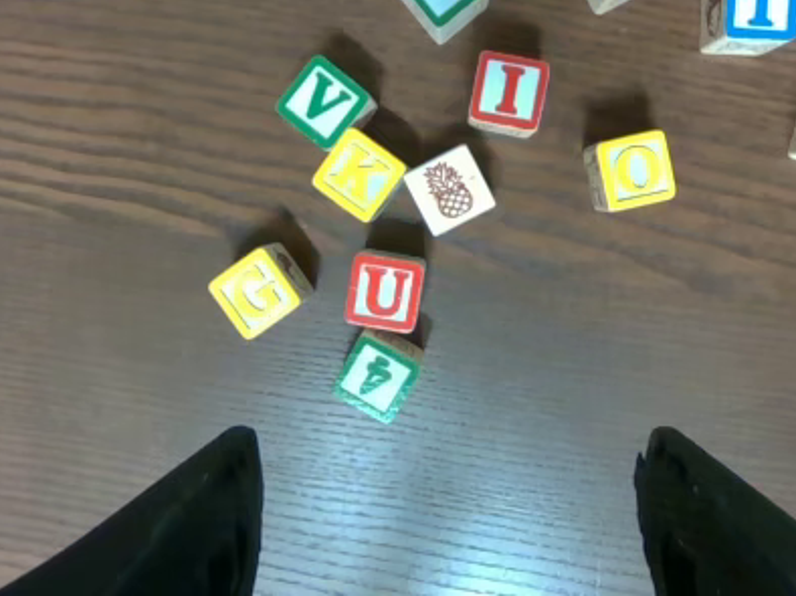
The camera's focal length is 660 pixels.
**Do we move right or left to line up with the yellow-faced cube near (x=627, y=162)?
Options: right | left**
right

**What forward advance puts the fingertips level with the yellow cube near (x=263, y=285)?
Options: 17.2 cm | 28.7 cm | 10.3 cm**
17.2 cm

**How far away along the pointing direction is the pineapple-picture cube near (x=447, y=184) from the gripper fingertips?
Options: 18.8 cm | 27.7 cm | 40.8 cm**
18.8 cm

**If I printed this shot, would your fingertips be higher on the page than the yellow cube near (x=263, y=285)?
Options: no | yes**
no

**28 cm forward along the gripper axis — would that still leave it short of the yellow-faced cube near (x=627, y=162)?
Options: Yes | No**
No

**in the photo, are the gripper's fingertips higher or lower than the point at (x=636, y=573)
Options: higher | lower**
higher

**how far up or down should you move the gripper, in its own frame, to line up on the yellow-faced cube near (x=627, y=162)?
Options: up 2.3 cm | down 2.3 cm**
down 2.3 cm

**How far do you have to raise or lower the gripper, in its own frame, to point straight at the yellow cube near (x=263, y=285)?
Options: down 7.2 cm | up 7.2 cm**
down 7.2 cm

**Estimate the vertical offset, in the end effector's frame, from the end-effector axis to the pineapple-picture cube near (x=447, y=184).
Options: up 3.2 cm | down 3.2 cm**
down 3.2 cm

